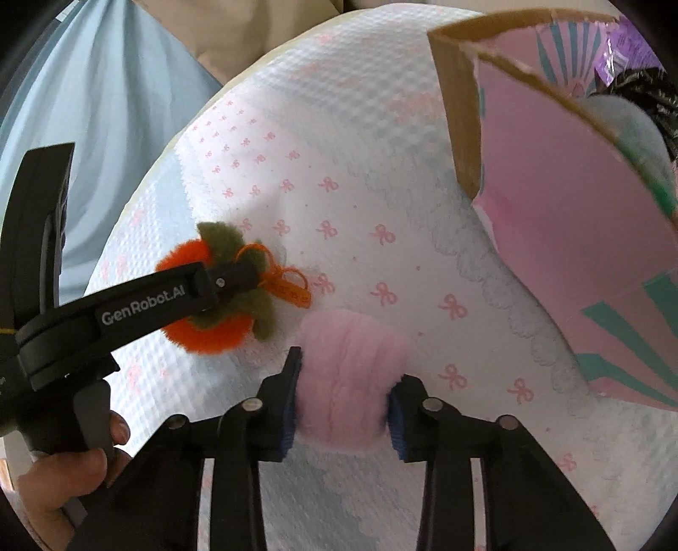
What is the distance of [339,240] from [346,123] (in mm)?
121

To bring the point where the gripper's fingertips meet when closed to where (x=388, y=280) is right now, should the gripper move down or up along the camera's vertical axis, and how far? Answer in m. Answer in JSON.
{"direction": "up", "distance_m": 0.042}

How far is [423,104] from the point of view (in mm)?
174

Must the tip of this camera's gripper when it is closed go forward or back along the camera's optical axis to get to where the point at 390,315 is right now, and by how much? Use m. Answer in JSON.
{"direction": "forward", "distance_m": 0.020}

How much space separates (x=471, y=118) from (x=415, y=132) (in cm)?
10.9

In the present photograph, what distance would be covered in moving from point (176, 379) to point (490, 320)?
275 millimetres

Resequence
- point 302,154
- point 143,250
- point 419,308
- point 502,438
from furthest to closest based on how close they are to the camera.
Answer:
point 143,250 > point 302,154 > point 419,308 > point 502,438

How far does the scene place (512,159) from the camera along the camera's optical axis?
70 millimetres

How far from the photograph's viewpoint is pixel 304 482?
0.466 ft

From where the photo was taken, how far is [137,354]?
261 mm

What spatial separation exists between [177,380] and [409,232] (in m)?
0.252

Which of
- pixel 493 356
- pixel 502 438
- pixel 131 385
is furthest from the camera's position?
pixel 131 385

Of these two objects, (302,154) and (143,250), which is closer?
(302,154)

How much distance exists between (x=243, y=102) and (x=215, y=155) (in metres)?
0.107

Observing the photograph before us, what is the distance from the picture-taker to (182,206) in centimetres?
28.9

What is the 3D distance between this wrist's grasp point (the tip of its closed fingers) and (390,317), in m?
0.039

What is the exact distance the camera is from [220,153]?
28.2 centimetres

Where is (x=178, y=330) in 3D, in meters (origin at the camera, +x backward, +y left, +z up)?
(-0.137, 0.100, -0.026)

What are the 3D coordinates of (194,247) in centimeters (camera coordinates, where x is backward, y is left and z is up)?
(-13.6, 8.6, 2.5)

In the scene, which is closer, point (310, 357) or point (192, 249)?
point (310, 357)

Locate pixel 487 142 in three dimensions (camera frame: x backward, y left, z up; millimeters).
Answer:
(-77, -57, 57)

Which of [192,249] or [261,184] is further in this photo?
[261,184]

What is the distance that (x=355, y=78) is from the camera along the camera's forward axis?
0.717ft

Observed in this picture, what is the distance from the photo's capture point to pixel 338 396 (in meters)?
0.091

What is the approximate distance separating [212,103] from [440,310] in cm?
57.3

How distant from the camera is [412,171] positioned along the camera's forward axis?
0.165 m

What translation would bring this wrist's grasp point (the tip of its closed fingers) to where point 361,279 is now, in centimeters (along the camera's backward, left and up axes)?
(-3.3, -1.2, 4.2)
